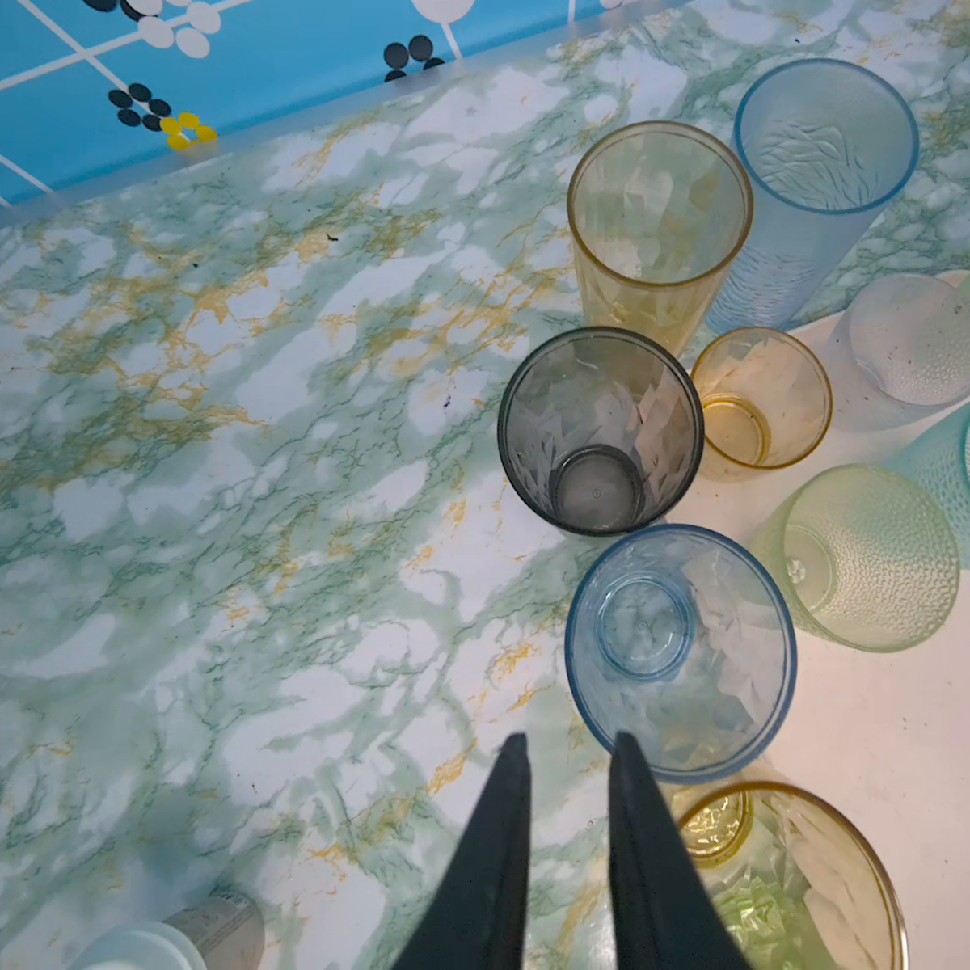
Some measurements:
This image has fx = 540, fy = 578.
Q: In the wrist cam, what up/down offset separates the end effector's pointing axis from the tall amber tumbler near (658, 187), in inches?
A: Up 2.9 in
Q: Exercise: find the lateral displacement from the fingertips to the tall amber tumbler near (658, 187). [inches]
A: Right 2.0 in
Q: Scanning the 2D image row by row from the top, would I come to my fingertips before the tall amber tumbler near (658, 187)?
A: No
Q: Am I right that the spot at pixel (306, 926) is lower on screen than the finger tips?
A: Yes
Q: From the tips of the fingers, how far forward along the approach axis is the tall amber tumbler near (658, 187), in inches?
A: 9.5 in
